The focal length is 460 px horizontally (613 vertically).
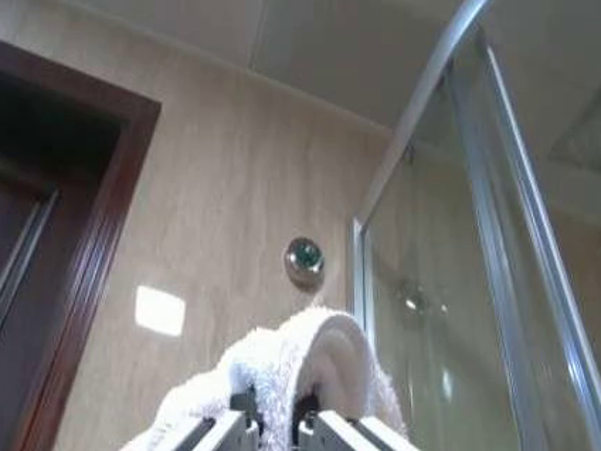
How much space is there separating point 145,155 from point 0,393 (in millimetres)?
481

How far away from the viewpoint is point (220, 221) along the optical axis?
40.48 inches

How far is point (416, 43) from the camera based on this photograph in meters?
1.245

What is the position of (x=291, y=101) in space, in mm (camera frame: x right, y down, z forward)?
(-29, -262, 1336)

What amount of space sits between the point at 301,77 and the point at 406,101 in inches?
11.48

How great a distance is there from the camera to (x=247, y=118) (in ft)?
4.063

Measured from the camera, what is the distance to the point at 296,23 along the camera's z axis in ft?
4.049

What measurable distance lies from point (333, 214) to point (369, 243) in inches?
4.58

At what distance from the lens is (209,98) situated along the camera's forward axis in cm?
122.7

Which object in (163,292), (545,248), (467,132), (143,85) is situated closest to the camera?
(545,248)

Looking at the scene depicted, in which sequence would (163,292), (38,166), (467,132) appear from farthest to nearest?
(38,166)
(163,292)
(467,132)

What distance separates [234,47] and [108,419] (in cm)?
83.2

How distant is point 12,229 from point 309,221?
2.184 ft

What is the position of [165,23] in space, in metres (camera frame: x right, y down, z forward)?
(-0.370, -0.413, 1.253)

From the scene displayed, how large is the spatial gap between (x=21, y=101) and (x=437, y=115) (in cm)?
90.8

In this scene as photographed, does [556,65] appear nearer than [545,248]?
No

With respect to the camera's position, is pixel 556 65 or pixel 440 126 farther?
pixel 556 65

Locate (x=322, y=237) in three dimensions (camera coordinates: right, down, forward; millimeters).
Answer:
(50, 22, 1110)

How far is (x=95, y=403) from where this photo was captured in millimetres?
729

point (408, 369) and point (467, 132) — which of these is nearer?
point (467, 132)

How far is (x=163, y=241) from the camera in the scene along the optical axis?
947 millimetres

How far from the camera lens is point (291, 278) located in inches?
39.87

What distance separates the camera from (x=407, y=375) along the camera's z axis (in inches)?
34.87
